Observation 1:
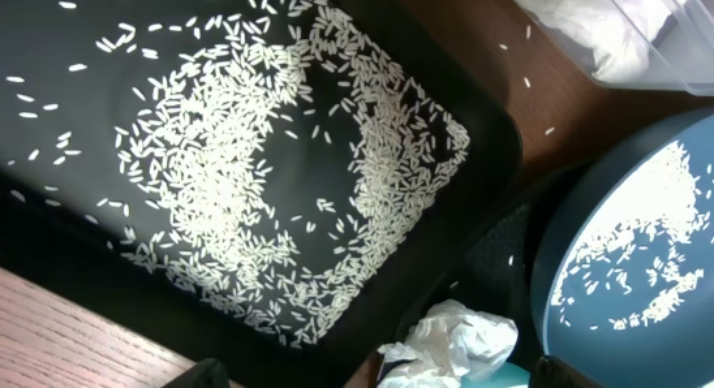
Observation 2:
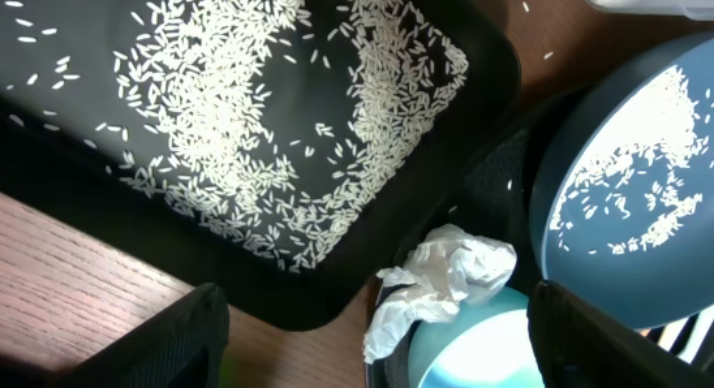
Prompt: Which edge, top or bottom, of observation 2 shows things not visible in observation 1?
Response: bottom

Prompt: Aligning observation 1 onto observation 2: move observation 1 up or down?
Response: up

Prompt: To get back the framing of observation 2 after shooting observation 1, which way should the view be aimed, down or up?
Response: down

